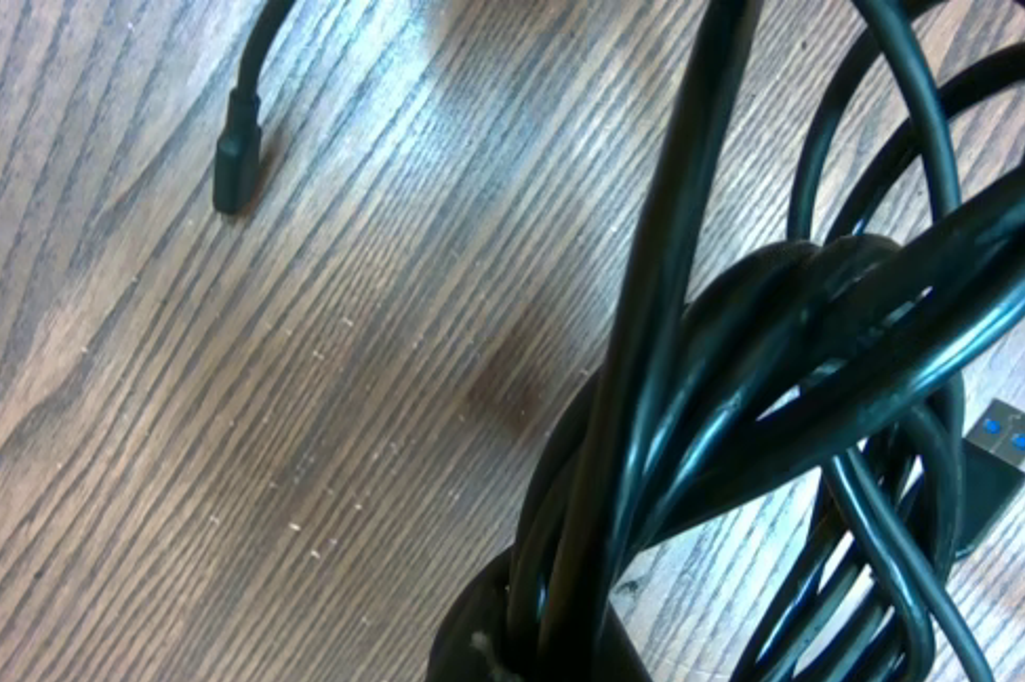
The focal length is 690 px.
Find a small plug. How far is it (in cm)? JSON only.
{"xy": [238, 144], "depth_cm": 17.2}
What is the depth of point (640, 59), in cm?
18.7
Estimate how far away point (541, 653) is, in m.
0.08
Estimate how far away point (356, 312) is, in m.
0.19
